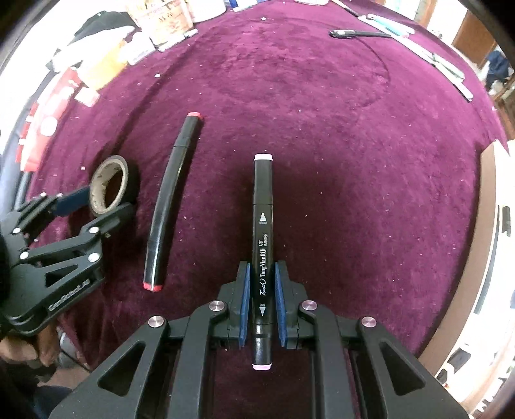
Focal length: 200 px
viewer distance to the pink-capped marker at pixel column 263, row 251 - 5in
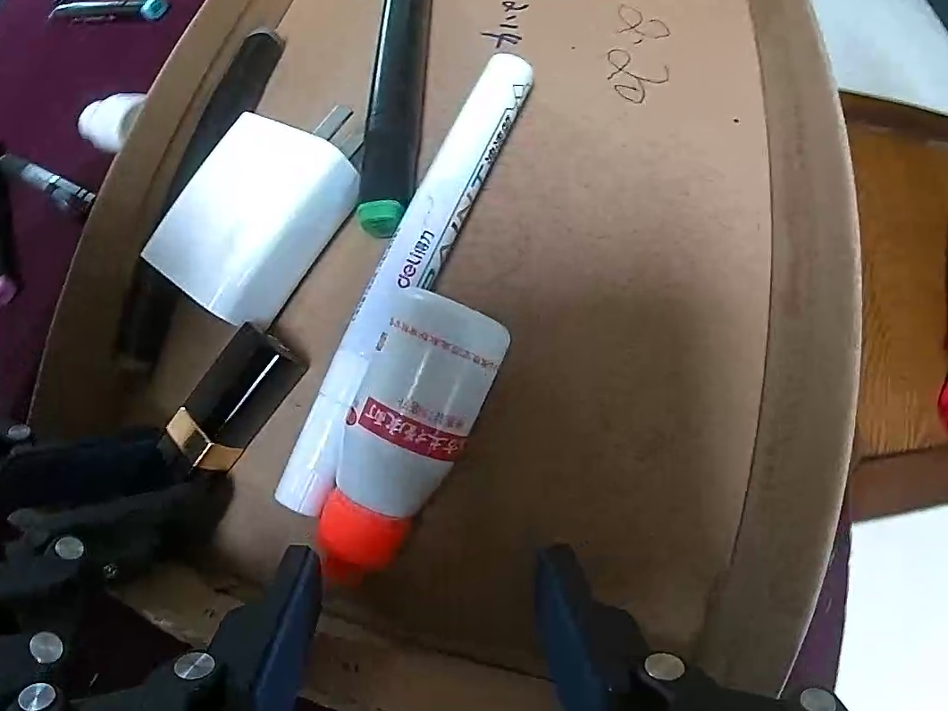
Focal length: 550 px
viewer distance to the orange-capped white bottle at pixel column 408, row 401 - 4in
